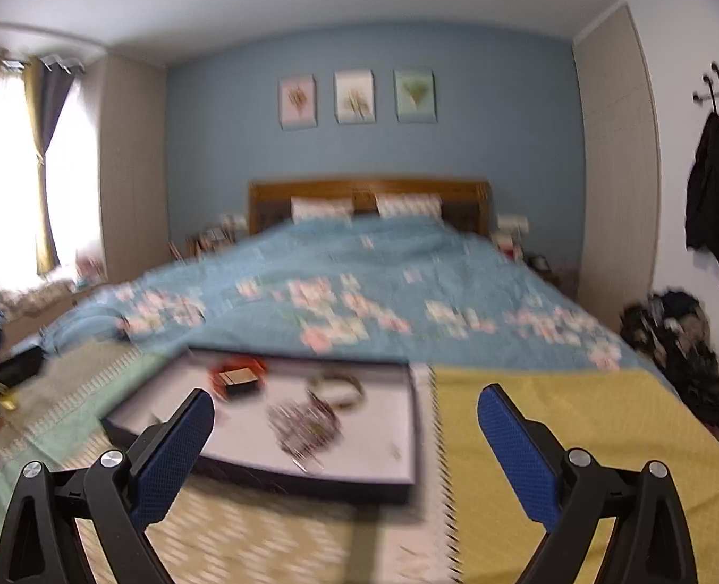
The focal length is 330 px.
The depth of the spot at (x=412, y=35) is 1.96 m.
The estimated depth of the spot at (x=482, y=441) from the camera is 0.27 m.
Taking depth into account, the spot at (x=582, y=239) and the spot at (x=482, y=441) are 2.62 m apart.
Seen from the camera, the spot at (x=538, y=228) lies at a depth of 2.24 m.
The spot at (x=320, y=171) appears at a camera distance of 2.39 m.
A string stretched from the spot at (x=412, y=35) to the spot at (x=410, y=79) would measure 0.43 m.
